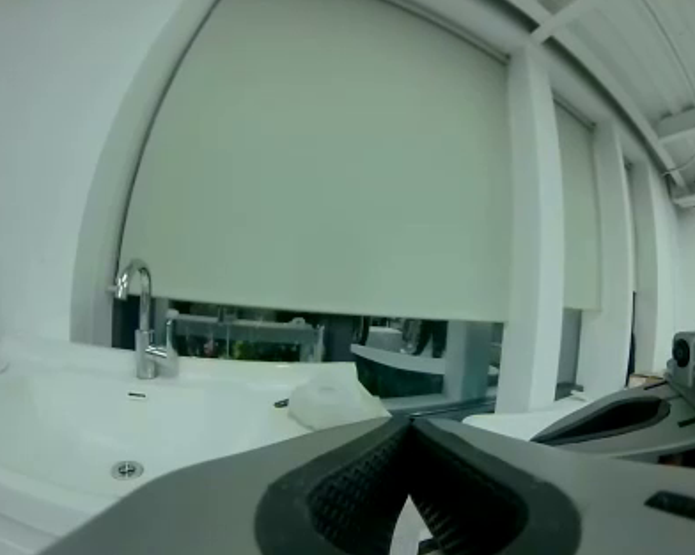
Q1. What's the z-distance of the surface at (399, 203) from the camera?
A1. 98.5 centimeters

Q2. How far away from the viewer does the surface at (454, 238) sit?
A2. 104.2 centimeters

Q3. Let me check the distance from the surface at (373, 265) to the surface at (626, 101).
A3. 246.0 centimeters

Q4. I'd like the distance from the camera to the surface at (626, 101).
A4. 116.9 centimeters

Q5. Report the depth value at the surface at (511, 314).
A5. 108.8 centimeters

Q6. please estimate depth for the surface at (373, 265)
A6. 95.0 centimeters

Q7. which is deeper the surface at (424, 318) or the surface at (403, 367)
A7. The surface at (403, 367)

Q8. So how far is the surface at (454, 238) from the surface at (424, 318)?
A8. 35.9 centimeters

